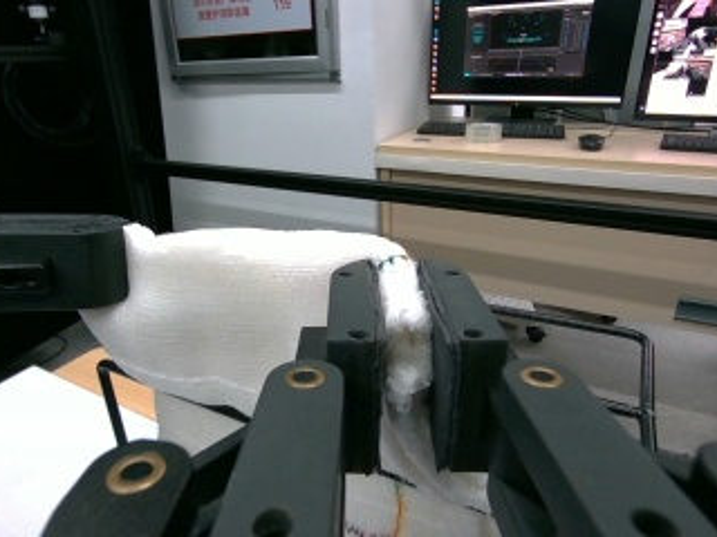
Seen from the camera, point column 503, row 99 lies at a depth of 5.2 ft.
The z-distance from the camera to point column 23, row 338 is 5.4 ft.
The bunched cloth at pixel column 249, row 291 has a depth from the camera of 0.4 ft.
The z-distance from the camera to point column 579, row 108 is 4.9 ft.
Point column 503, row 99 and point column 23, row 338 are 5.9 ft apart.
The range from the camera to point column 574, row 142 is 4.4 ft.
Point column 334, row 57 appears at a camera distance of 4.4 ft.
As the crow flies, the bunched cloth at pixel column 249, row 291 to point column 673, row 41 is 5.1 ft.
